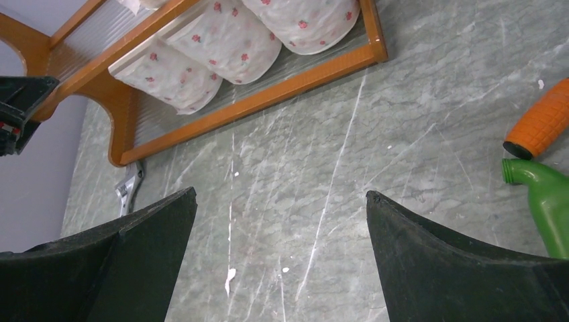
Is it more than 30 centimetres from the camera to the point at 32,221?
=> Yes.
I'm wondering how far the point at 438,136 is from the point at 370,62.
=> Roughly 10.4 centimetres in a straight line.
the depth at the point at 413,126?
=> Its depth is about 28.3 centimetres.
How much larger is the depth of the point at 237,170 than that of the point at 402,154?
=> I'd say 11.2 centimetres.
